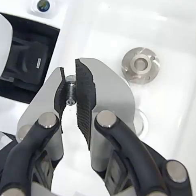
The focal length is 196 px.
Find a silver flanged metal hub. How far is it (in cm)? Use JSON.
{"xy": [141, 64], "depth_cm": 28.1}
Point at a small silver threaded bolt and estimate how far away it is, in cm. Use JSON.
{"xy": [70, 89], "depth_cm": 12.4}
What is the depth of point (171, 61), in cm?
29.0
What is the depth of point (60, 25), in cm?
68.3
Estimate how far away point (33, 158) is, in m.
0.07
